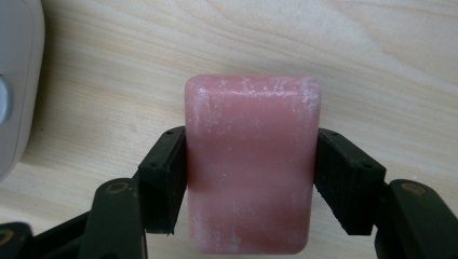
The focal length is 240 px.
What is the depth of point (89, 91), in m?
0.135
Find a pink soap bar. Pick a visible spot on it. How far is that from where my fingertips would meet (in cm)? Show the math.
Where the fingertips would meet: at (247, 143), depth ≈ 11.2 cm
Pink soap bar: at (253, 112), depth ≈ 7.8 cm
Ahead = object depth - fingertip depth = 7.8 - 11.2 = -3.4 cm
Right of the fingertips ≈ -0.1 cm
Down from the fingertips ≈ -1.2 cm
Straight-line distance = √(ahead² + right² + down²) = √((-3.4)² + (-0.1)² + (-1.2)²) = 3.6 cm
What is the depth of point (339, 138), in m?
0.086
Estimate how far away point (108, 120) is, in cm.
13.7
